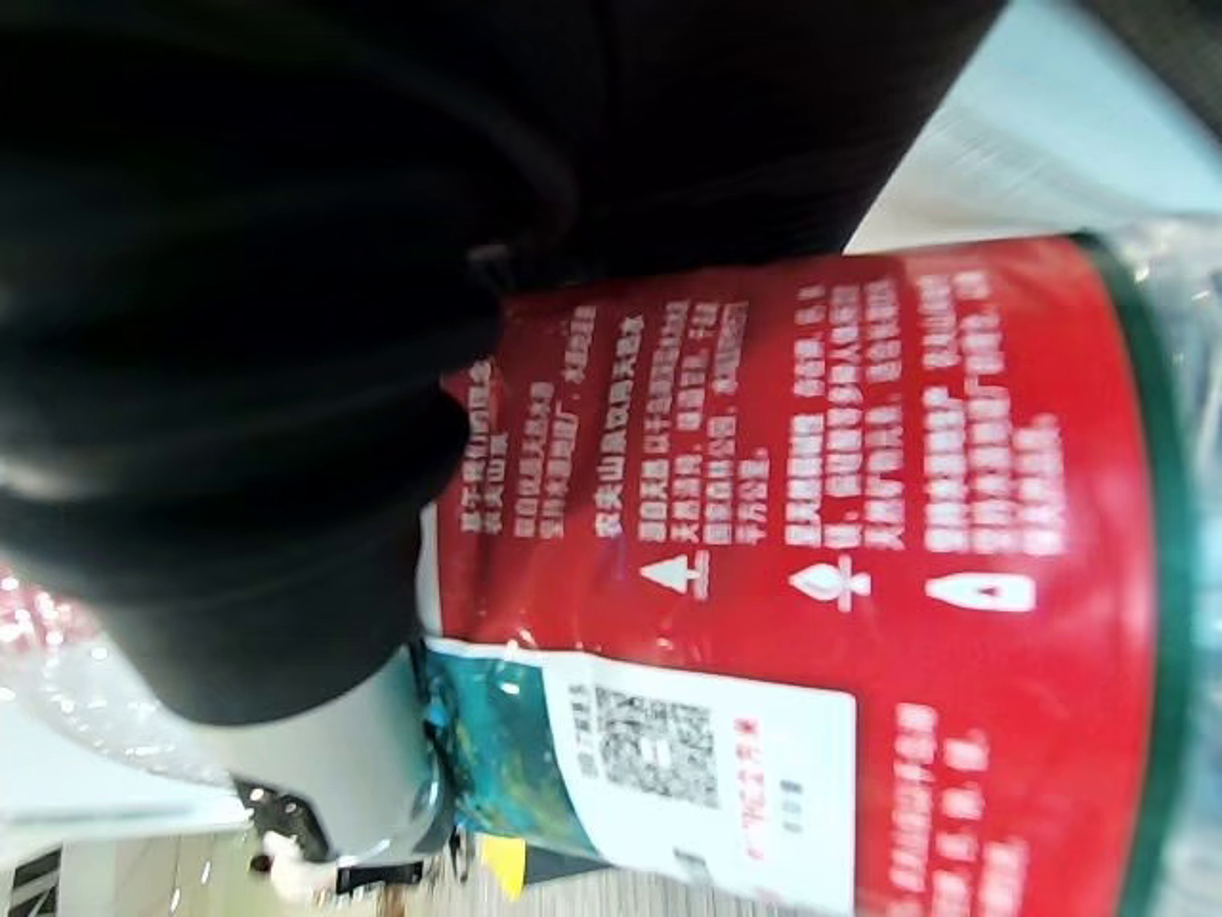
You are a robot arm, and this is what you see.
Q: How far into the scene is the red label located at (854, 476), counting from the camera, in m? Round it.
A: 0.05 meters
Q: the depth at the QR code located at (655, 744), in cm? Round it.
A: 6 centimeters
